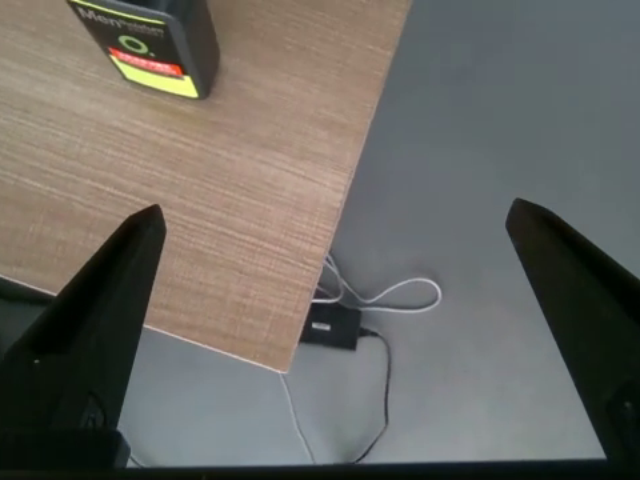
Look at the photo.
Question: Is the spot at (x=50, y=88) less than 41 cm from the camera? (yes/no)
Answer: Yes.

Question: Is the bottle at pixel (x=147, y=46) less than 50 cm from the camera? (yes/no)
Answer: Yes.

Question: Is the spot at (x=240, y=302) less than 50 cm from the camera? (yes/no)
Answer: Yes.

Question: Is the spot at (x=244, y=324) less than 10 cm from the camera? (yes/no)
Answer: No.

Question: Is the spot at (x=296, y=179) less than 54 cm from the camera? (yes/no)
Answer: Yes.

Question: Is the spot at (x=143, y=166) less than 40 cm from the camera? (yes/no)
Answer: Yes.

